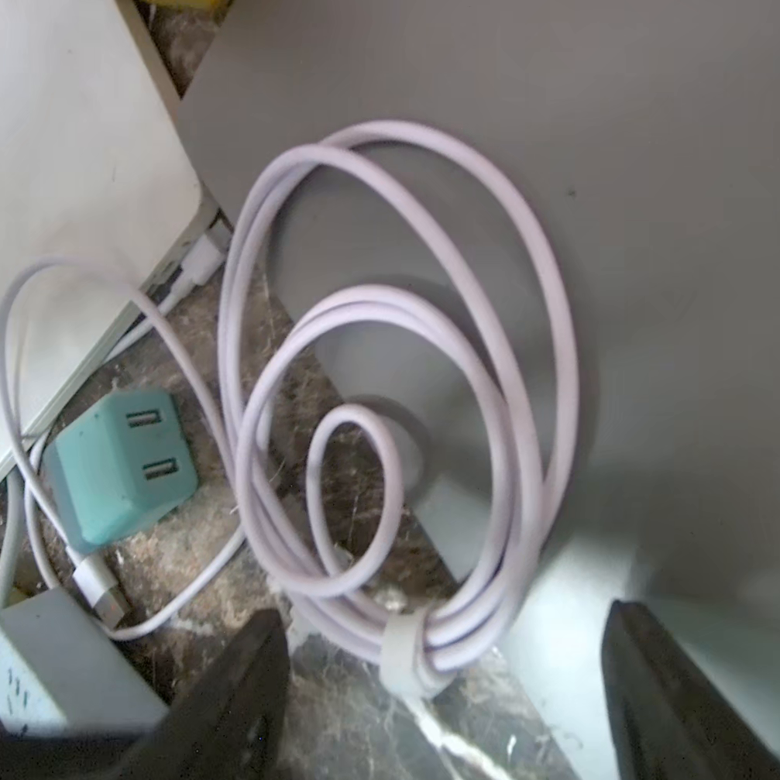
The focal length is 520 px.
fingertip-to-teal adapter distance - 135 millimeters
